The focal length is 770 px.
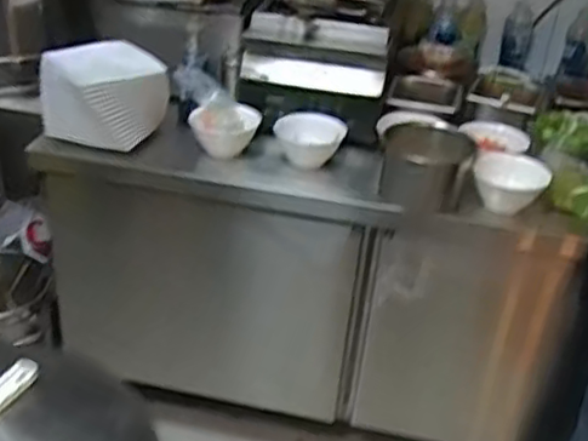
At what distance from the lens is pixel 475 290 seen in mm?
2524

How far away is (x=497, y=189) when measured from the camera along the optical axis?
1.537 m

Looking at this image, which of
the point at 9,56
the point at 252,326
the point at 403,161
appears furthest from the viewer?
the point at 252,326

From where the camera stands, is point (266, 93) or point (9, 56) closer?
point (266, 93)

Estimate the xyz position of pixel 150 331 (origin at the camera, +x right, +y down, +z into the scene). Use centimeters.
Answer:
(-39.2, 30.4, 208.3)

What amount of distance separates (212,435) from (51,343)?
0.486 meters

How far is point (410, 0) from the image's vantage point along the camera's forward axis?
7.034 ft

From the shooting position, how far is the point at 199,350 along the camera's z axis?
2.102m

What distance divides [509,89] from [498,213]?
445 mm

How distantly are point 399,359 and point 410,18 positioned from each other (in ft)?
3.382

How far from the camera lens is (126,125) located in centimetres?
160.0

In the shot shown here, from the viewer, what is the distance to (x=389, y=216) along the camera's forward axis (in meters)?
1.554

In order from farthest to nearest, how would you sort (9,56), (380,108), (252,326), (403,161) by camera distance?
(252,326), (9,56), (380,108), (403,161)

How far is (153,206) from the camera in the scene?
2056mm

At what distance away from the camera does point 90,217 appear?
1972 millimetres

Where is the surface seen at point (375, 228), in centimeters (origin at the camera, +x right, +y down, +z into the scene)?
(16.4, 1.7, 158.0)

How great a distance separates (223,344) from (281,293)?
0.705 ft

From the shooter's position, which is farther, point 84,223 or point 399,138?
point 84,223

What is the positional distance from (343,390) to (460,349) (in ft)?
2.900

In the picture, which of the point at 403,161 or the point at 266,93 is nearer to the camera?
the point at 403,161

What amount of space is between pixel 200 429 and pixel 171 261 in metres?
0.462

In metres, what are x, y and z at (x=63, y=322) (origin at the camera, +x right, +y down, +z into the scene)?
(-0.600, 0.266, 1.970)

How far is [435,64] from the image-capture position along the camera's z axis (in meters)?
2.035
